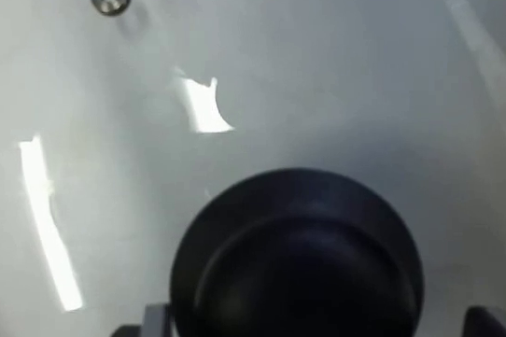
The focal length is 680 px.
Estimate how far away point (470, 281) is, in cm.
19.6
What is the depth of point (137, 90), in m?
0.189
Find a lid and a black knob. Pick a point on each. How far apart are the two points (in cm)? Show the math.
Lid: pixel (465, 64), depth ~ 18.3 cm
Black knob: pixel (295, 293), depth ~ 14.4 cm
Offset in the image plane ~ 7.8 cm
Depth offset = 18.3 - 14.4 = 3.9 cm
Straight-line distance = sqrt(offset in the image plane**2 + depth offset**2) = sqrt(7.8**2 + 3.9**2) = 8.7 cm
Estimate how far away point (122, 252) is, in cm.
20.0
